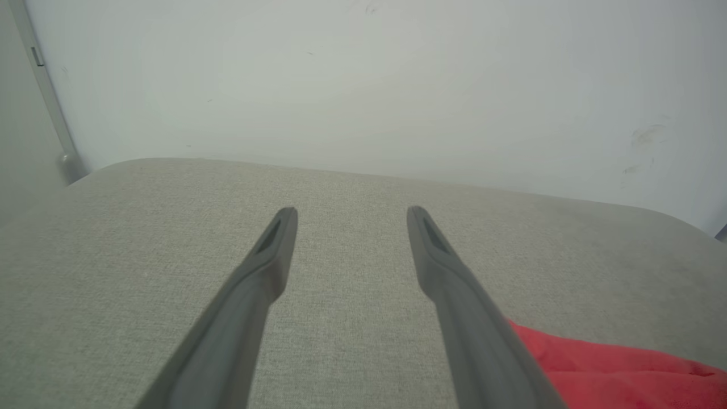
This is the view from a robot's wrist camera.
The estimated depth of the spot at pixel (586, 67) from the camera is 23 inches.
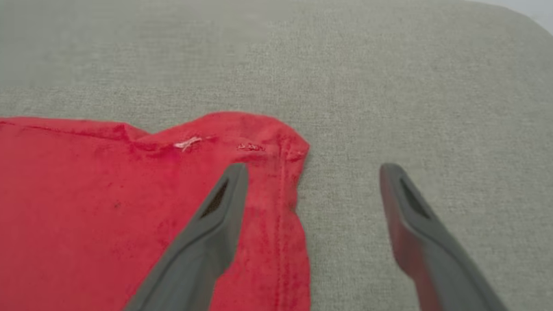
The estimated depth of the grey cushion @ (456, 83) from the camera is 11 inches.
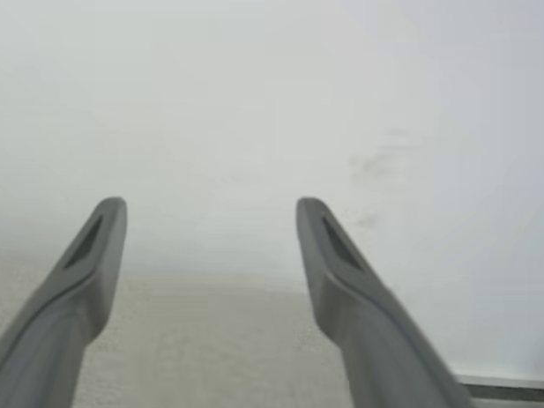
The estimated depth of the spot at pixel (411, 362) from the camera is 3 inches.
